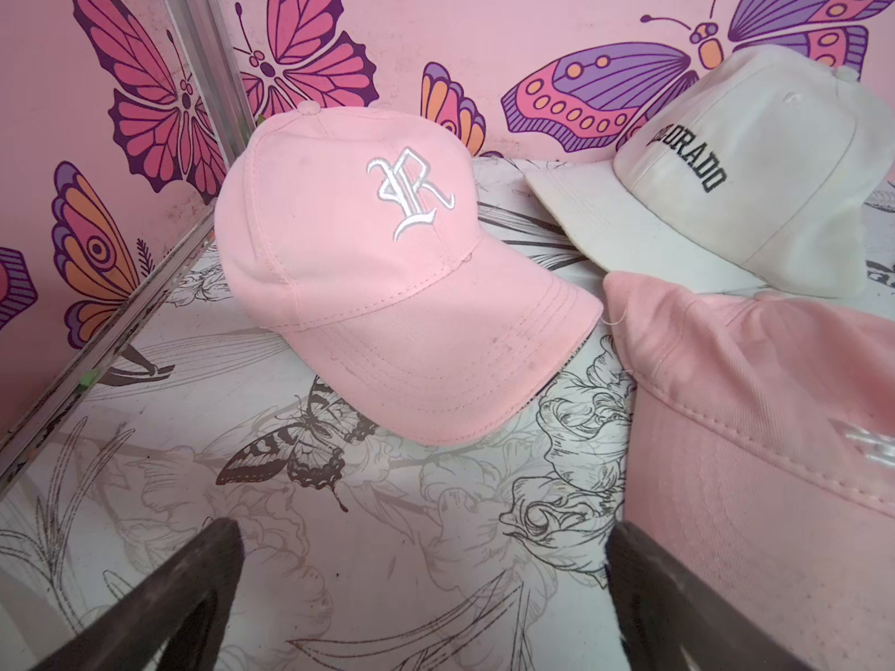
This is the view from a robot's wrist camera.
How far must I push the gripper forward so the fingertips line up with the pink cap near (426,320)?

11.4 cm

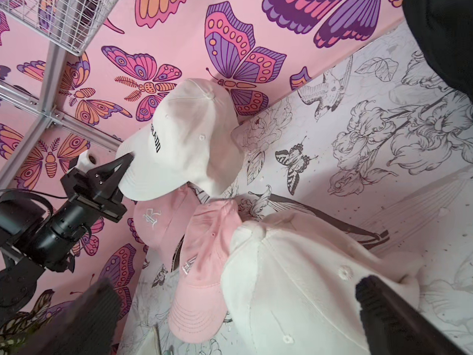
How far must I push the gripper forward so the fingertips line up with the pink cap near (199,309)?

18.1 cm

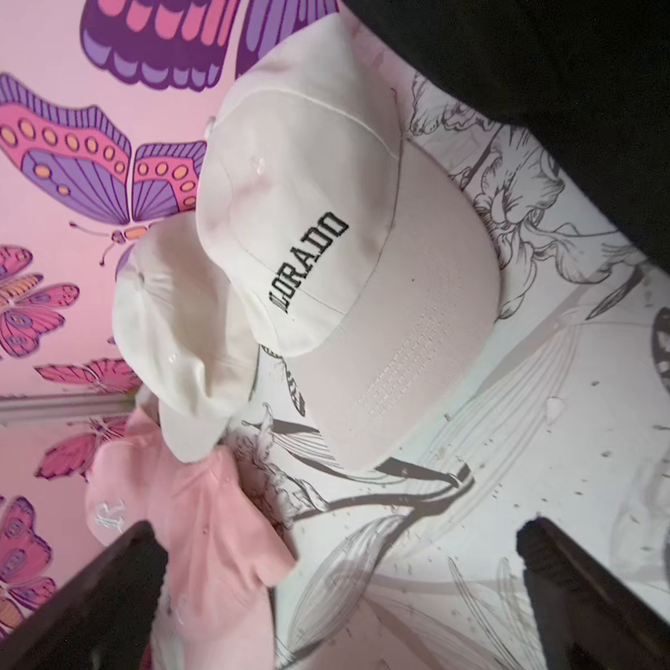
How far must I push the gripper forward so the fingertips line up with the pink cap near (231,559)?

13.0 cm

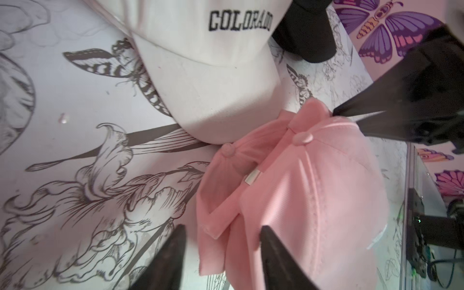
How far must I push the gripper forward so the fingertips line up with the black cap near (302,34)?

24.9 cm

